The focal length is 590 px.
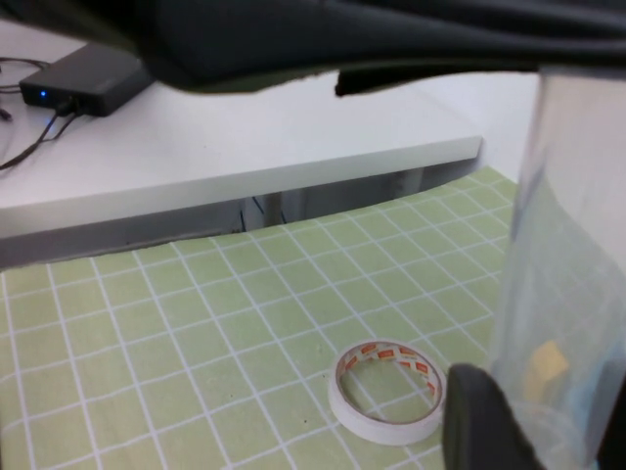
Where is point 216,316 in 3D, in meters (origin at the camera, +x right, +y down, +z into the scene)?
(-0.077, 0.065, 0.514)

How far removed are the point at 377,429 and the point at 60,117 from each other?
0.533 metres

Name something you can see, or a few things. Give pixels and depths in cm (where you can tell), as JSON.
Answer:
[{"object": "tape roll", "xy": [386, 391], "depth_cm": 45.9}, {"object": "test tube", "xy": [562, 273]}]

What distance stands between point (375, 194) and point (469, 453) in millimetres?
673

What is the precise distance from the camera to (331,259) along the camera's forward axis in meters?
0.586

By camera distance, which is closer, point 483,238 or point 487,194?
point 483,238

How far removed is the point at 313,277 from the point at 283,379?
12.8 cm

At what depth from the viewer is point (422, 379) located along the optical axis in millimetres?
470

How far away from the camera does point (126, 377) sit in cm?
45.7

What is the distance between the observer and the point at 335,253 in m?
0.597

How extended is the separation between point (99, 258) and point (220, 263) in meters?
0.116

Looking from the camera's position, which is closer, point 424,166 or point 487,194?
point 487,194

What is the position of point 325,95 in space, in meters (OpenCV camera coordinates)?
(0.028, -0.206, 0.833)

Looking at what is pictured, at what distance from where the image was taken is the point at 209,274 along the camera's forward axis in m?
0.560

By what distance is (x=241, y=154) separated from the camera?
67.3 centimetres

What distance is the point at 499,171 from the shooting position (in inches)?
29.57

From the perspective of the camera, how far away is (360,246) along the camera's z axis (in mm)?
609
